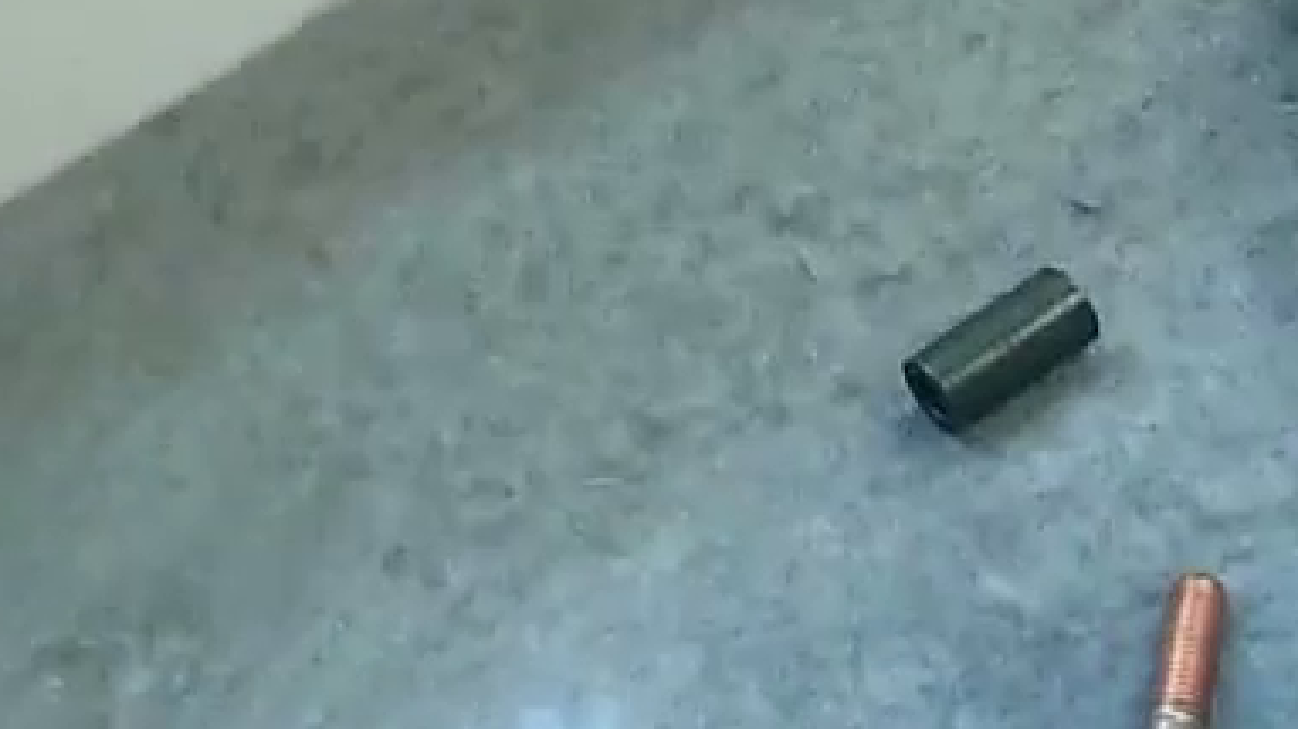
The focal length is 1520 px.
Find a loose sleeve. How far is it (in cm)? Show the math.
Position in the image: (1001, 347)
Edge pixels: (976, 309), (1027, 385)
Size in pixels = sqrt((1027 - 976)^2 + (385 - 309)^2) = 92 px
Physical size: about 1.8 cm
Distance = focal length * physical size / size in pixels = 1520 * 1.8 / 92 = 29.7 cm
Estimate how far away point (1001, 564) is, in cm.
28.9
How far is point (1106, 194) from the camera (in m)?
0.324
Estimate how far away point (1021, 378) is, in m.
0.300
